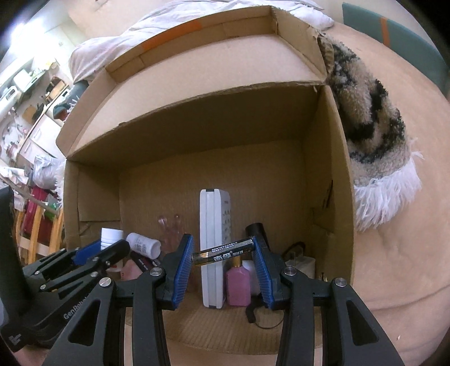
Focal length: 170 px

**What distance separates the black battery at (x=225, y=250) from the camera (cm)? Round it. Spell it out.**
Eleven centimetres

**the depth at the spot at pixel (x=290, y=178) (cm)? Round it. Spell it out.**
Eighteen centimetres

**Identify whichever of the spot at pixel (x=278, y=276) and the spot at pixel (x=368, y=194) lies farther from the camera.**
The spot at pixel (x=368, y=194)

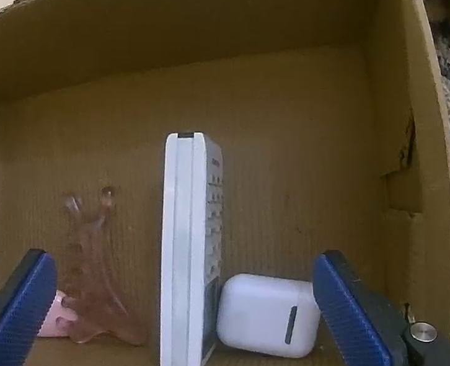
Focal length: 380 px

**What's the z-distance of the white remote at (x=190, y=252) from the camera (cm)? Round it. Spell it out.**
Seventeen centimetres

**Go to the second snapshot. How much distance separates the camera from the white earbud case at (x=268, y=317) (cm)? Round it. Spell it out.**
Eighteen centimetres

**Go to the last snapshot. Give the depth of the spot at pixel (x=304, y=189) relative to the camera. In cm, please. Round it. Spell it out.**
Twenty centimetres

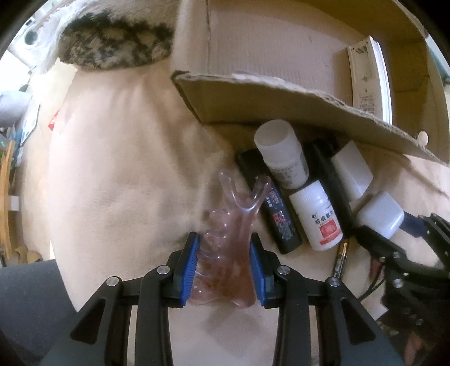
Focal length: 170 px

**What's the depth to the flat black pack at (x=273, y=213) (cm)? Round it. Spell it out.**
Eleven centimetres

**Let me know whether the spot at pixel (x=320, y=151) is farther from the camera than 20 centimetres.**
No

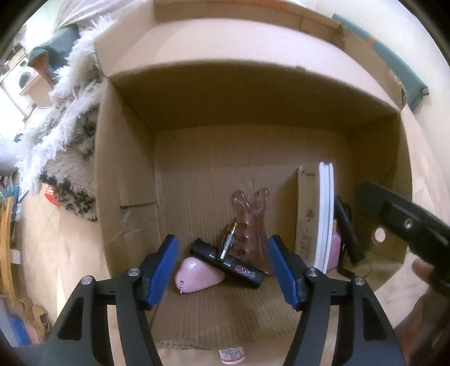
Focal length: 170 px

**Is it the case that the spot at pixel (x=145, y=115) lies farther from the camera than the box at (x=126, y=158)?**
Yes

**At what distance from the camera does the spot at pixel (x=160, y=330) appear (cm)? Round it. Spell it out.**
Nine centimetres

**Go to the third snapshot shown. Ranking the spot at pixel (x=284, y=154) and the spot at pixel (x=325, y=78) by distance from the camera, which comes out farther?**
The spot at pixel (x=325, y=78)

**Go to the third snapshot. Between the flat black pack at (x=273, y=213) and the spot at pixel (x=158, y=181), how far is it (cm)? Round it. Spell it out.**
Eight centimetres

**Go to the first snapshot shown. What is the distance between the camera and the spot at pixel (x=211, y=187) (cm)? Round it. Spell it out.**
Twenty centimetres

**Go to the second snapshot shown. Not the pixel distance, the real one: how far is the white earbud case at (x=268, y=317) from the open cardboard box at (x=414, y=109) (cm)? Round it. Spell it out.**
Twelve centimetres

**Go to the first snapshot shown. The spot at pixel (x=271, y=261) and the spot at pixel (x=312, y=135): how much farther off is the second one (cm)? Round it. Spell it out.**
Four centimetres

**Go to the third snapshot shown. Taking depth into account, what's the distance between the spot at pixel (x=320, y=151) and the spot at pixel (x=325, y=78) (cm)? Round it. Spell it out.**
Nine centimetres

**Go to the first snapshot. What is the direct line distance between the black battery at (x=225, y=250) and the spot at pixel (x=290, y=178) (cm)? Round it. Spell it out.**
Eleven centimetres

